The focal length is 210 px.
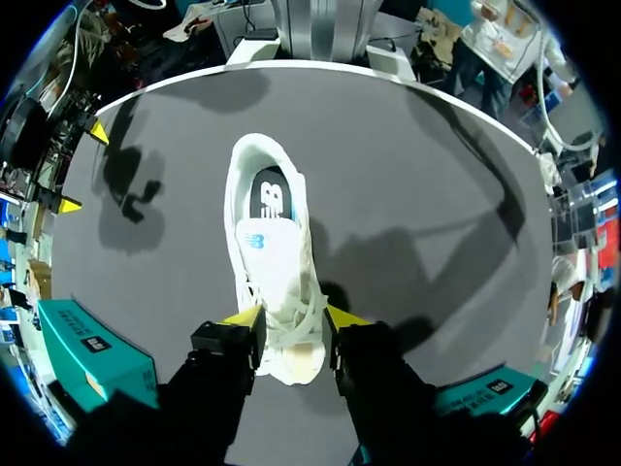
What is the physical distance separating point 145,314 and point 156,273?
0.085 meters

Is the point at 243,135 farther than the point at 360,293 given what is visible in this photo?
Yes

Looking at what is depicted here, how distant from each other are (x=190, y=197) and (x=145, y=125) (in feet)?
0.897

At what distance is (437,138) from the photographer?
0.997 feet

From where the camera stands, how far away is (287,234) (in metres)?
0.176

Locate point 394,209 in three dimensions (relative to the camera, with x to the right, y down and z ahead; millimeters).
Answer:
(134, -34, 282)

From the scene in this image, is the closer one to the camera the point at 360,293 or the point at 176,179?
the point at 360,293

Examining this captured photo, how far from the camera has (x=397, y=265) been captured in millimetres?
269

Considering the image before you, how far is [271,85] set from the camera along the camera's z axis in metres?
0.325

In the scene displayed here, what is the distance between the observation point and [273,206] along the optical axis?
23.9 centimetres

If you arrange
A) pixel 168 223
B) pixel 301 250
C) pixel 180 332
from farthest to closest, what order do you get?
pixel 168 223 → pixel 180 332 → pixel 301 250

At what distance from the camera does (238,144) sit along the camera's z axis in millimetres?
180

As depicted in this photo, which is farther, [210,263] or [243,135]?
[243,135]

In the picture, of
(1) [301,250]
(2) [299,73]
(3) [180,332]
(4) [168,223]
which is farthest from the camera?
(2) [299,73]

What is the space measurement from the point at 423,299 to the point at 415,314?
0.081 ft

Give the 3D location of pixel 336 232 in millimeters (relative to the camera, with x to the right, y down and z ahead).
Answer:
(44, 0, 277)

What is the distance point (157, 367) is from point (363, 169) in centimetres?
49.7

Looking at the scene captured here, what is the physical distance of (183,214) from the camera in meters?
0.285

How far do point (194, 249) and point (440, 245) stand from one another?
37.7cm

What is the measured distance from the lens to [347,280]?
26.7 centimetres

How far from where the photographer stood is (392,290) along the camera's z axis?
10.36 inches

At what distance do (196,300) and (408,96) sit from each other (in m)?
0.545

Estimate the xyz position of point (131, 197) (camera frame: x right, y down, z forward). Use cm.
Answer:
(-33.6, -6.8, 29.3)
